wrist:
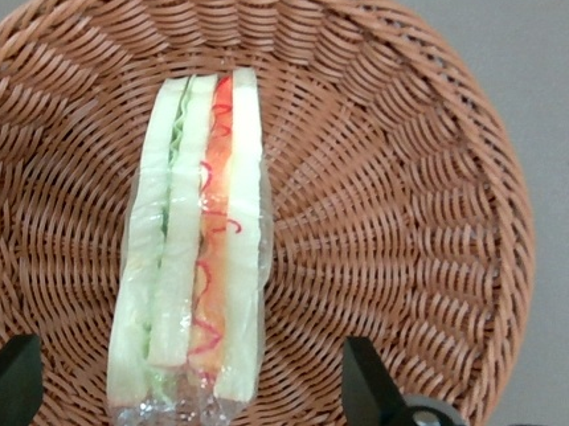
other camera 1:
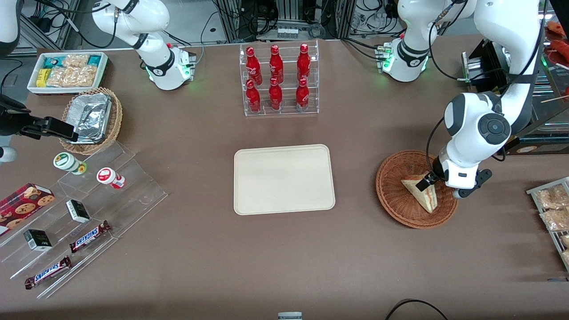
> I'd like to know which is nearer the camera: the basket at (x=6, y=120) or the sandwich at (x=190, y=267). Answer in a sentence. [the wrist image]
Checking the basket at (x=6, y=120) against the sandwich at (x=190, y=267), the one with less depth is the sandwich.
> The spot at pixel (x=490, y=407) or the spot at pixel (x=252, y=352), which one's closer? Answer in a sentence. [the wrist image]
Of the spot at pixel (x=252, y=352) and the spot at pixel (x=490, y=407), the lower depth value goes to the spot at pixel (x=252, y=352).
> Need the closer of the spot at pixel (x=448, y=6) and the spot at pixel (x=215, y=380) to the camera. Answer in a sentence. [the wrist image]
Between the spot at pixel (x=448, y=6) and the spot at pixel (x=215, y=380), the lens is nearest to the spot at pixel (x=215, y=380).
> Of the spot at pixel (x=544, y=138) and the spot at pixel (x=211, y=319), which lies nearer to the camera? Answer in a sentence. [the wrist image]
When the spot at pixel (x=544, y=138) and the spot at pixel (x=211, y=319) are compared by distance to the camera, the closer is the spot at pixel (x=211, y=319).
